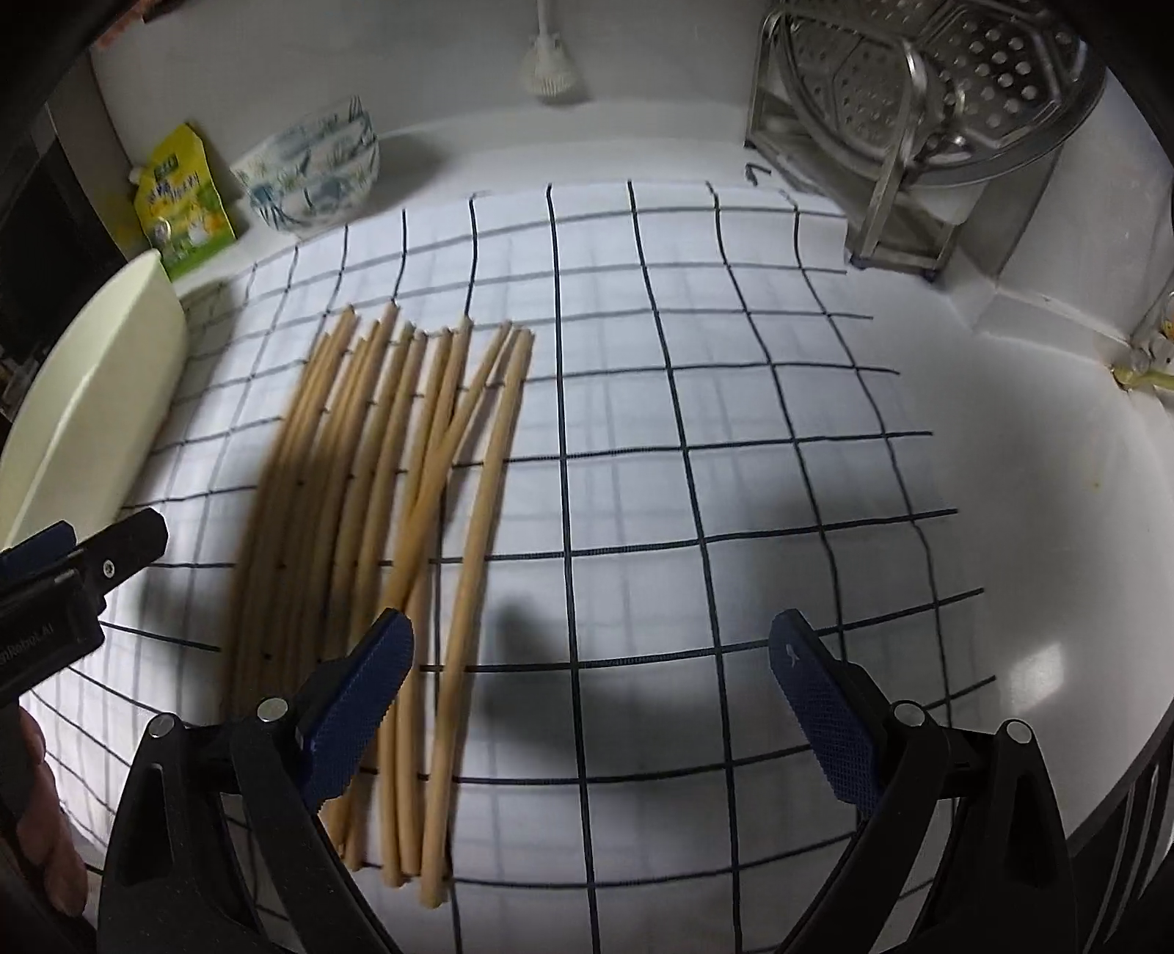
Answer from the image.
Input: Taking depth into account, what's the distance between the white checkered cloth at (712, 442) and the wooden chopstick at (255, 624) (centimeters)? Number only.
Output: 20.2
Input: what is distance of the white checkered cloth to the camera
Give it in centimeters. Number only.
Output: 17.2
